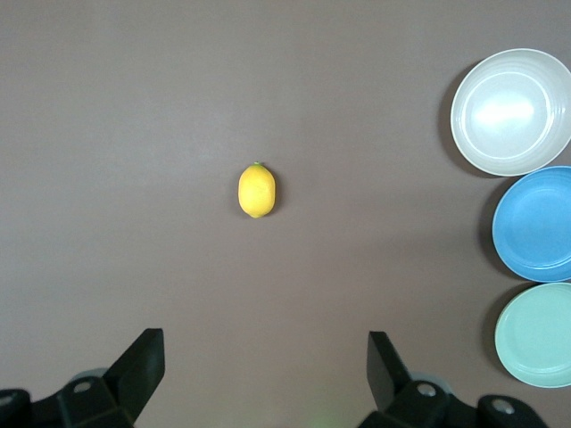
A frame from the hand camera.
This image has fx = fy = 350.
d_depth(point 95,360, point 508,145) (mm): 118
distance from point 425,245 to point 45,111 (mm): 722
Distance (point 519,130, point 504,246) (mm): 196
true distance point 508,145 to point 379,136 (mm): 213
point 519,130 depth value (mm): 568
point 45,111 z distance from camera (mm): 619
